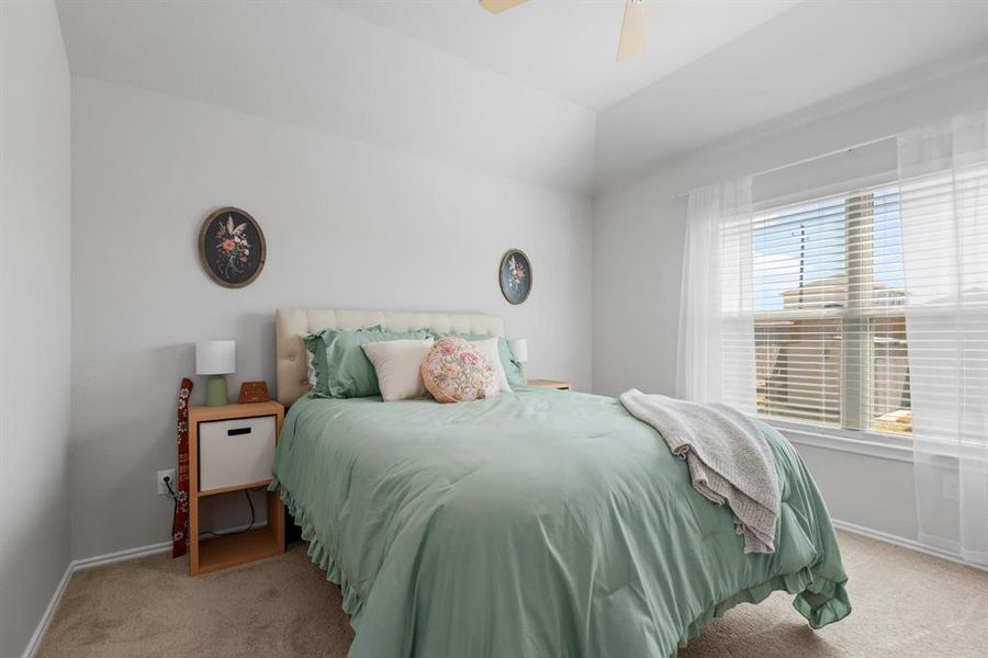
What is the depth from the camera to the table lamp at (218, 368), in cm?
242.0
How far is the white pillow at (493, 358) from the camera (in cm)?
292.9
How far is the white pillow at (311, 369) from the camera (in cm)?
268.8
